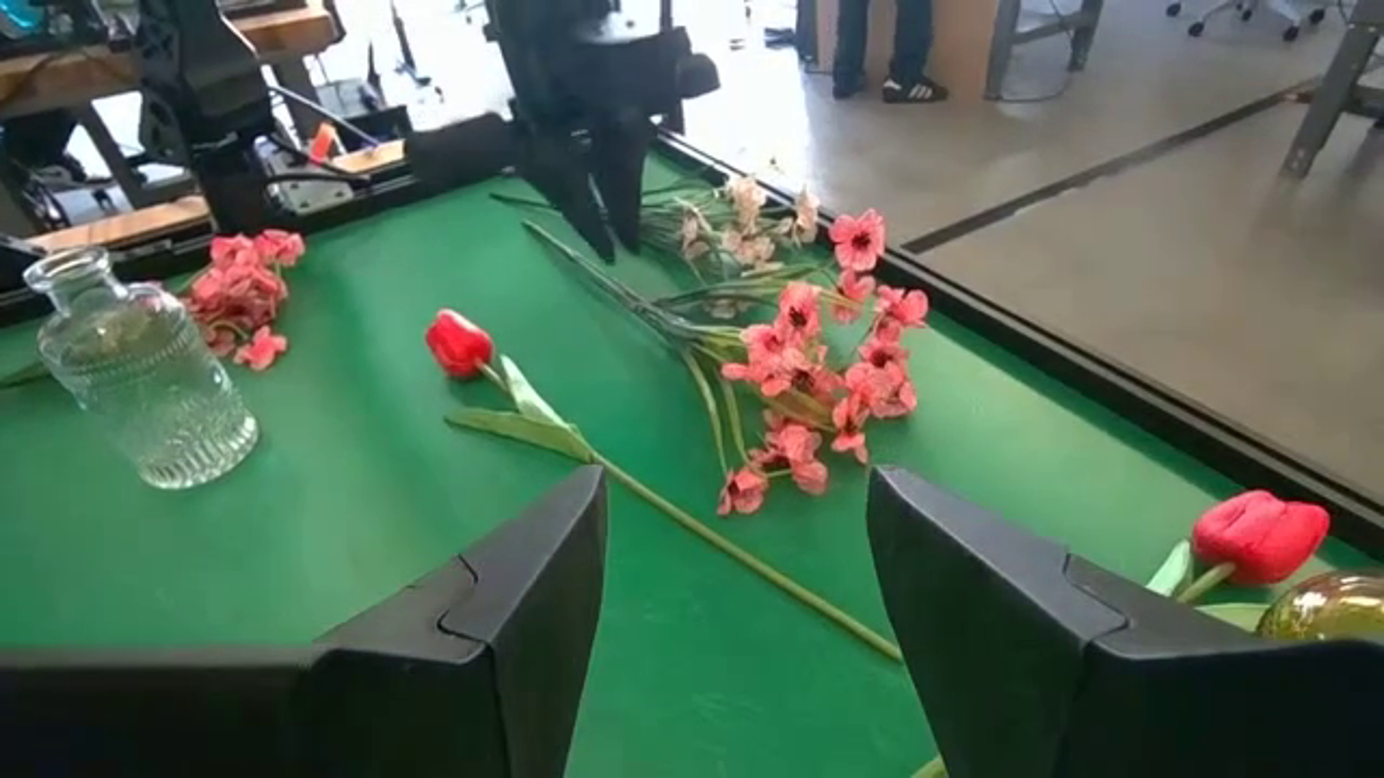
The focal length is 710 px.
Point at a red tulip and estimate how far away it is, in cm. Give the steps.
Location: (459, 342)
Edge pixels: (428, 327), (484, 365)
Span in the image = sqrt((484 - 428)^2 + (365 - 327)^2) = 68 px
Physical span ≈ 4.3 cm
Depth = focal length * physical span / span in the image = 710 * 4.3 / 68 = 44.9 cm
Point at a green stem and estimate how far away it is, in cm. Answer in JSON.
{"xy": [1222, 571], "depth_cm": 28.5}
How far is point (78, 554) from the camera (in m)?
0.359
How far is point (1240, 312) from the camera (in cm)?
180.2
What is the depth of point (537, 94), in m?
0.372
